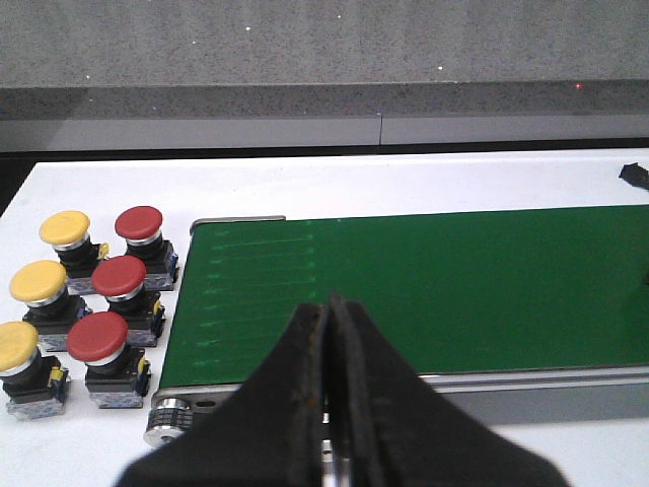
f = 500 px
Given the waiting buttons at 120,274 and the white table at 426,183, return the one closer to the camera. the waiting buttons
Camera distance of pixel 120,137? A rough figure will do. 587 mm
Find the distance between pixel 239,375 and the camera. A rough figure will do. 314 mm
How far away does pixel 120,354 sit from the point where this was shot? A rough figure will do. 342 mm
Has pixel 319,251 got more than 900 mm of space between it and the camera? no
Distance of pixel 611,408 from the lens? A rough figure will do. 350 mm
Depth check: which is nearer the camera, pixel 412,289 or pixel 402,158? pixel 412,289
